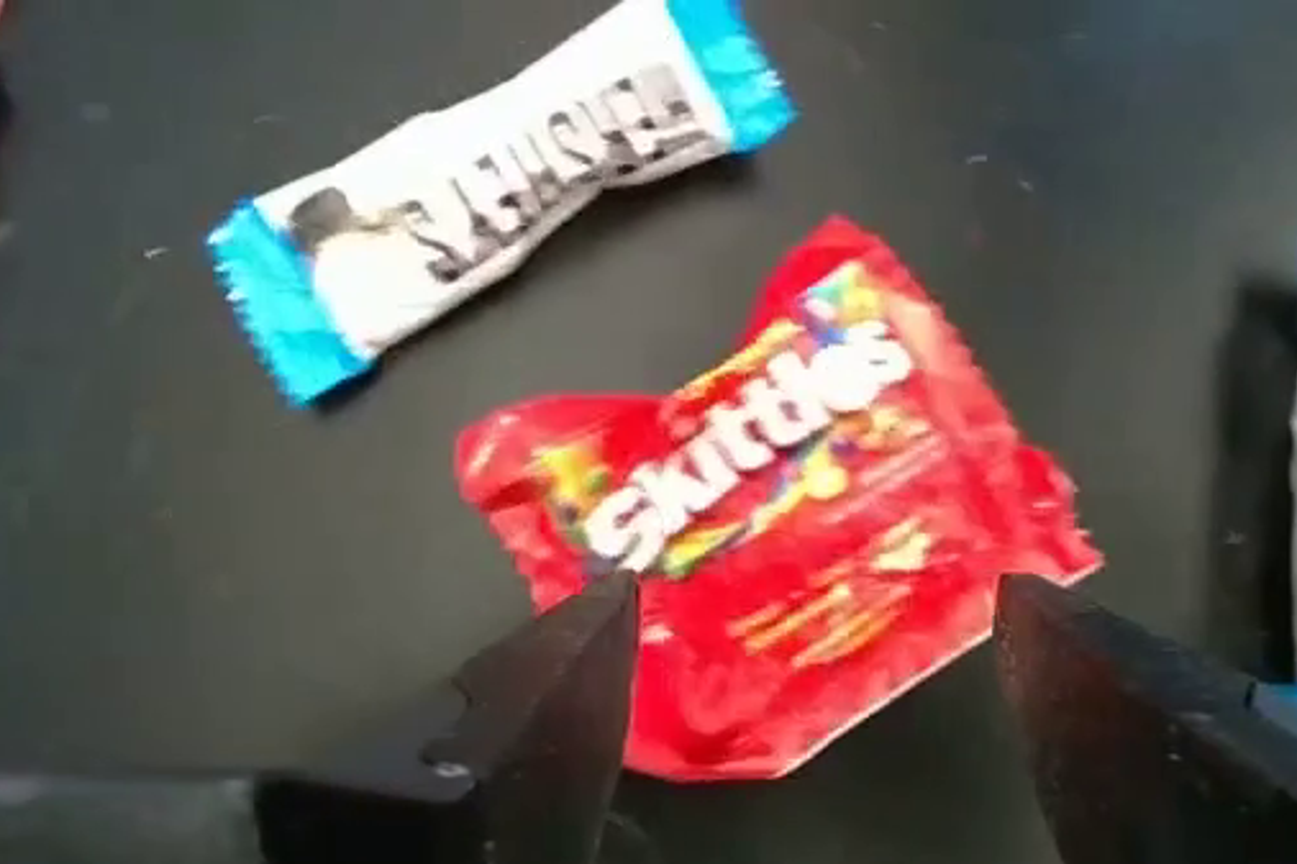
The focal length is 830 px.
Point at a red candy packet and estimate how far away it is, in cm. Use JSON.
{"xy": [785, 501], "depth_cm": 12.2}
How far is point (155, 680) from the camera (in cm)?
12.4
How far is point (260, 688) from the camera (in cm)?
12.5
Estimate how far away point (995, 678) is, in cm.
13.6
